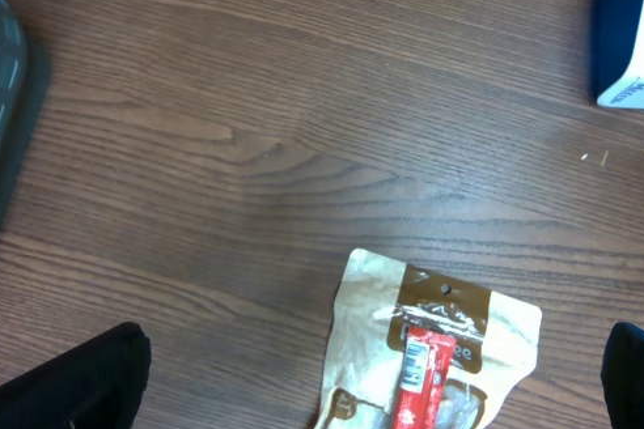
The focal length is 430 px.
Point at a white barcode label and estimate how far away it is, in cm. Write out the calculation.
Pixel: (415, 348)
Edges: (410, 390), (418, 341)
Apparent size = √((418 - 410)² + (390 - 341)²) = 50 px
Real size ≈ 3.4 cm
Depth = focal length × real size / apparent size = 430 × 3.4 / 50 = 29.2 cm
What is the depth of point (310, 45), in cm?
33.8
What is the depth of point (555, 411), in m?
0.327
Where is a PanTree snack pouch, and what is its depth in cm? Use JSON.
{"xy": [395, 296], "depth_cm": 32.7}
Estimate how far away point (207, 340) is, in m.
0.323
